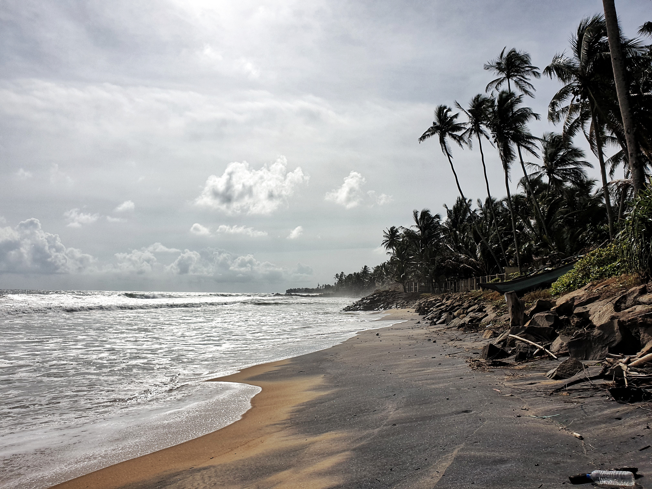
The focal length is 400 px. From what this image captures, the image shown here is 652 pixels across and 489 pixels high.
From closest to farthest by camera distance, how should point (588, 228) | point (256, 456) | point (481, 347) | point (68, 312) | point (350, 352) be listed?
point (256, 456) < point (481, 347) < point (350, 352) < point (588, 228) < point (68, 312)

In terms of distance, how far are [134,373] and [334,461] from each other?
5957 mm

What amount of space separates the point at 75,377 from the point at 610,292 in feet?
33.6

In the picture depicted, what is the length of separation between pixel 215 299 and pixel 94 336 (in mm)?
62735

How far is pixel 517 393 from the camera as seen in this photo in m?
4.46

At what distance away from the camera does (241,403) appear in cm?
575

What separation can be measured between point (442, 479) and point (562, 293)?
11.2 m

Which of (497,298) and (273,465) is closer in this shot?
(273,465)

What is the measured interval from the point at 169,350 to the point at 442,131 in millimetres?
28539

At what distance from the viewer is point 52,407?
18.2 feet

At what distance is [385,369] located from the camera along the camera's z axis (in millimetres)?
7102

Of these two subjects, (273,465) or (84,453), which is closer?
(273,465)

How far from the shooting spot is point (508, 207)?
41656 millimetres

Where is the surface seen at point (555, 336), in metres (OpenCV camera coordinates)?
(3.94, 1.57, 6.84)

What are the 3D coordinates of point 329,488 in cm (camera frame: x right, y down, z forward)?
(2, 169, 277)

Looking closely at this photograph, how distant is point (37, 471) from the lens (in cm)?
361

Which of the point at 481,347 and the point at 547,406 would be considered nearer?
the point at 547,406

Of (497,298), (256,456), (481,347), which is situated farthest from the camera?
(497,298)

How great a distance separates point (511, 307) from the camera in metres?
8.72

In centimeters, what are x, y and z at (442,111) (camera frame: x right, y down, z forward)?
(952, -1086, 3244)

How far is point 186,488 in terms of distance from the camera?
309cm

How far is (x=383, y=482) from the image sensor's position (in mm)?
2773

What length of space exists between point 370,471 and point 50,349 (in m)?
11.1
